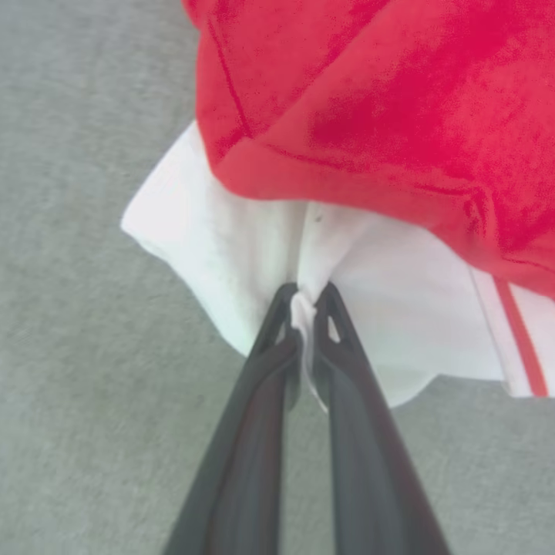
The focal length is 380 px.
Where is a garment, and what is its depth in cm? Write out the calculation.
Position in the image: (243, 245)
Edges: (132, 199), (528, 380)
Size in pixels = √((528 - 132)² + (380 - 199)²) = 435 px
True size ≈ 13.9 cm
Depth = focal length · true size / size in pixels = 380 · 13.9 / 435 = 12.1 cm
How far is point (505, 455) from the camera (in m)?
0.137
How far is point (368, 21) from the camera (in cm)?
11.4
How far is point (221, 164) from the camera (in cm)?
11.2
